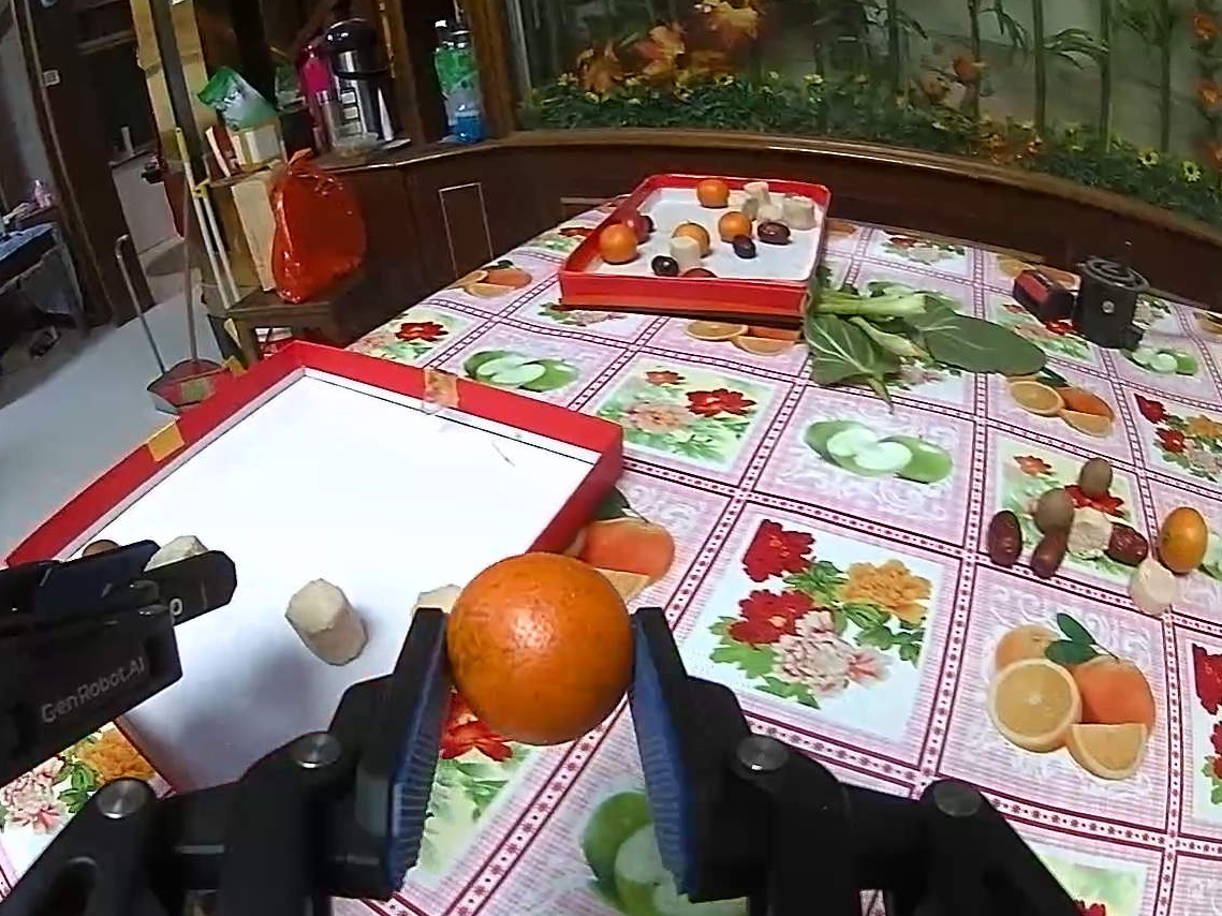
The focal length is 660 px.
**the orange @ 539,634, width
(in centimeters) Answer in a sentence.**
The real-world width of the orange @ 539,634 is close to 3.1 centimetres.

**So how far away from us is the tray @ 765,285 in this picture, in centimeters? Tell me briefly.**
The scene depth at the tray @ 765,285 is 43.9 centimetres.

